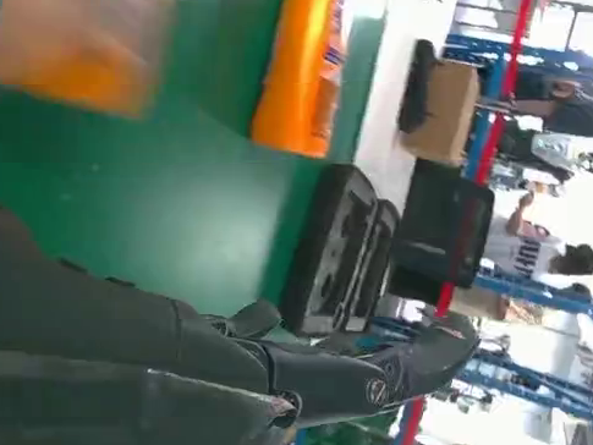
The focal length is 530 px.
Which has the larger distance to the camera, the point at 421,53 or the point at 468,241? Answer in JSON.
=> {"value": "point at 468,241"}
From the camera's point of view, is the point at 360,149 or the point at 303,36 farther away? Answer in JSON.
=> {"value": "point at 360,149"}
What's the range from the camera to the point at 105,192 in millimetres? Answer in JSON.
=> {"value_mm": 402}
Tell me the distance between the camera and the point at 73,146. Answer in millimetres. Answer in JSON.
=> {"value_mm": 365}
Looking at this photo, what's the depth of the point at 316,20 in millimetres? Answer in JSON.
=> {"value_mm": 510}
